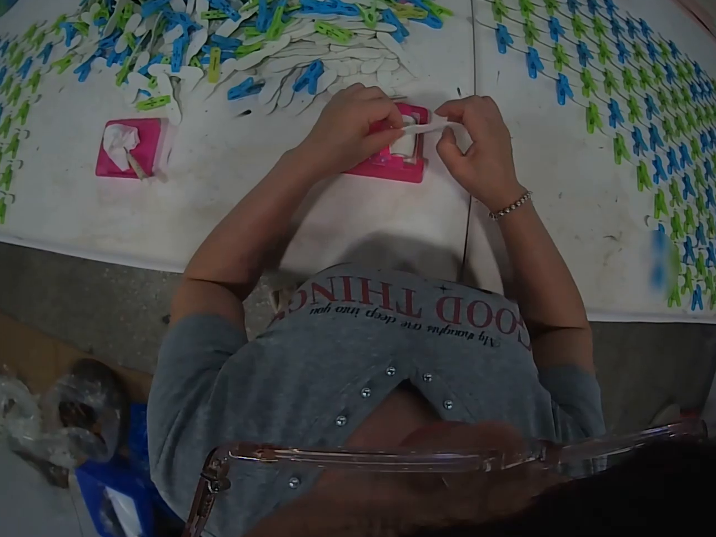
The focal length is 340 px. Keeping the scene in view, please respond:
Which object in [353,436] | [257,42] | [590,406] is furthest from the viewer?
[257,42]

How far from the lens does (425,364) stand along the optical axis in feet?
0.80

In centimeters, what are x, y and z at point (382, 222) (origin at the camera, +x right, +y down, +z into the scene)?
(3.1, -5.9, 43.6)

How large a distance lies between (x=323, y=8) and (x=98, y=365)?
1.62m

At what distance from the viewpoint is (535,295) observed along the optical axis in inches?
13.91

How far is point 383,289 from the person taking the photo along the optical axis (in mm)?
286

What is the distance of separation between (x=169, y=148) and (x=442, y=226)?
0.40 m

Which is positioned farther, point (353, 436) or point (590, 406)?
point (590, 406)

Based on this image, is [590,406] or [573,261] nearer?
[590,406]

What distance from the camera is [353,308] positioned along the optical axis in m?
0.27

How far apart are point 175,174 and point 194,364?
310mm

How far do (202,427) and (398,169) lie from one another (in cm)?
34.7

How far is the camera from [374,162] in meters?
0.40

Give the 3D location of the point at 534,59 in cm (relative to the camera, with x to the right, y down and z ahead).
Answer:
(27.2, -30.9, 39.3)

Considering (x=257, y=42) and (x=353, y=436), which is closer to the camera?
(x=353, y=436)

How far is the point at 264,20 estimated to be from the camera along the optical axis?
374 millimetres

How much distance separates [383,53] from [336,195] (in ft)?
0.71

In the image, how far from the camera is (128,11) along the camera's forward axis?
33.2 cm

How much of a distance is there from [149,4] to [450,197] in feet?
1.77

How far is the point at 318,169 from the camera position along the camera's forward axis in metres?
0.34

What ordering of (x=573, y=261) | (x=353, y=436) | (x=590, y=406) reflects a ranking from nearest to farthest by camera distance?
1. (x=353, y=436)
2. (x=590, y=406)
3. (x=573, y=261)

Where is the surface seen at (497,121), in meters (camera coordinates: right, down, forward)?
(0.151, -0.154, 0.318)

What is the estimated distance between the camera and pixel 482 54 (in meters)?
0.42
